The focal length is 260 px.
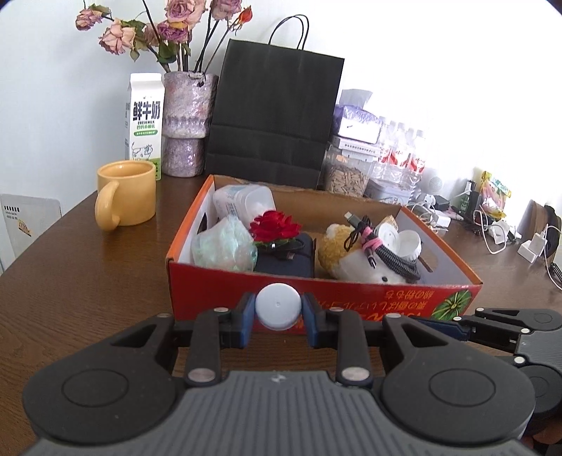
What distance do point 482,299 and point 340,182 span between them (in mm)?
386

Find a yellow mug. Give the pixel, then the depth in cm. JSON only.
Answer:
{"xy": [126, 193], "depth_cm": 31.0}

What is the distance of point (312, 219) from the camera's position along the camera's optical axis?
16.41 inches

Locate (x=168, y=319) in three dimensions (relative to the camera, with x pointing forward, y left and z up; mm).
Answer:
(89, 42, -32)

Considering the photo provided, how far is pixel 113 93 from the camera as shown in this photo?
522 mm

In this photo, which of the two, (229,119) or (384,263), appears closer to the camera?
(384,263)

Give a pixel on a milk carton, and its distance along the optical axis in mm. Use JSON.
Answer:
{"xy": [143, 118], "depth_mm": 431}

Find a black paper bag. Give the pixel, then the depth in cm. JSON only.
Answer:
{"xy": [273, 118], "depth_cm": 51.1}

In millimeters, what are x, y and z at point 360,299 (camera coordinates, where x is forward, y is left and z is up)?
(207, -68, -54)

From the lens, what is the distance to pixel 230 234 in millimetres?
234

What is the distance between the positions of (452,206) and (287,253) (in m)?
0.734

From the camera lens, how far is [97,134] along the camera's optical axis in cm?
56.9

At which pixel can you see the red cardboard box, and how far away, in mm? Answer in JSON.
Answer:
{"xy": [351, 298], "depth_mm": 205}

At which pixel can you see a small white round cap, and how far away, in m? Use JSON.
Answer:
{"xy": [277, 303], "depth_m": 0.125}

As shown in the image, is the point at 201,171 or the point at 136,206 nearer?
the point at 136,206

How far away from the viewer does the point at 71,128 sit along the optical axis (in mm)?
547

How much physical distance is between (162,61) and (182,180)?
0.270 metres

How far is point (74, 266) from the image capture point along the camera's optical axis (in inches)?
9.38

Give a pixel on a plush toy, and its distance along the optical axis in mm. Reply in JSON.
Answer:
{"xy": [337, 245], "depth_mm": 282}

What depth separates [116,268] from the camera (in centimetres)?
25.6

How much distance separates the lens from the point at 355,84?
570 mm

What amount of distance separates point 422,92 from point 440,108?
0.262 feet

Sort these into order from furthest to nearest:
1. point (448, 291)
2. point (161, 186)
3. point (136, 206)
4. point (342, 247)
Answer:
1. point (161, 186)
2. point (136, 206)
3. point (342, 247)
4. point (448, 291)
